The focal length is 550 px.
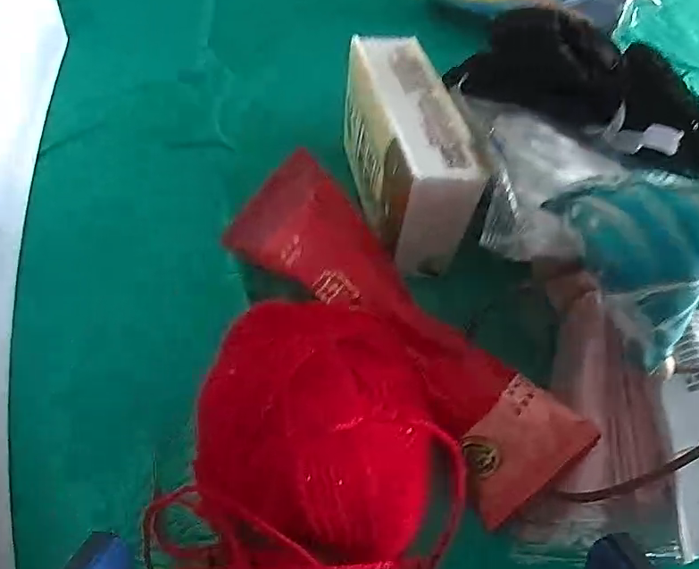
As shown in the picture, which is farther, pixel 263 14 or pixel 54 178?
pixel 263 14

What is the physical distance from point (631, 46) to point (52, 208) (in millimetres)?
248

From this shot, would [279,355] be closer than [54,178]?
Yes

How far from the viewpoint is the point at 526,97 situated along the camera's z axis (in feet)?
0.589

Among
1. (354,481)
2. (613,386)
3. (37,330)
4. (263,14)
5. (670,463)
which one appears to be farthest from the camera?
(263,14)

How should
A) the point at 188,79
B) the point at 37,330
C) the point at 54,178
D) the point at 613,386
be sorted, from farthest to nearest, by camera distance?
1. the point at 188,79
2. the point at 54,178
3. the point at 37,330
4. the point at 613,386

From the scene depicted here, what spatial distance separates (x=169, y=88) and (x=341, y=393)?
0.208 m

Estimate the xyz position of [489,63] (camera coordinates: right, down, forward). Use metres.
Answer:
(0.049, -0.080, 0.182)

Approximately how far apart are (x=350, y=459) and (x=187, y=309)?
0.341 feet

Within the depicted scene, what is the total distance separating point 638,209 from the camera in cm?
12.3

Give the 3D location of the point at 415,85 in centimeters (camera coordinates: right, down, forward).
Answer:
(2.1, -6.7, 17.6)

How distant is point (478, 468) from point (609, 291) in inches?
2.40

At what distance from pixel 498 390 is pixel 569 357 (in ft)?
0.108

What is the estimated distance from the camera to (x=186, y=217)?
20.9 cm

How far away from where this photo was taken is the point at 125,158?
22.8cm

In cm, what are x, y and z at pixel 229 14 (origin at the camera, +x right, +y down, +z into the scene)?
(-7.0, -16.4, 29.7)

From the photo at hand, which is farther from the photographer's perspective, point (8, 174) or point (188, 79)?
point (188, 79)

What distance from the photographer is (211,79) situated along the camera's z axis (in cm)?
26.0

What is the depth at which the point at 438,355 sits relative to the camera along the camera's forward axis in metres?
0.154

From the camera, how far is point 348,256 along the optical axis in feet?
0.556

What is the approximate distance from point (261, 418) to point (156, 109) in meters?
0.194

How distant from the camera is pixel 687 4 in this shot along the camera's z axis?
0.388 m

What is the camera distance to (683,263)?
0.119 metres
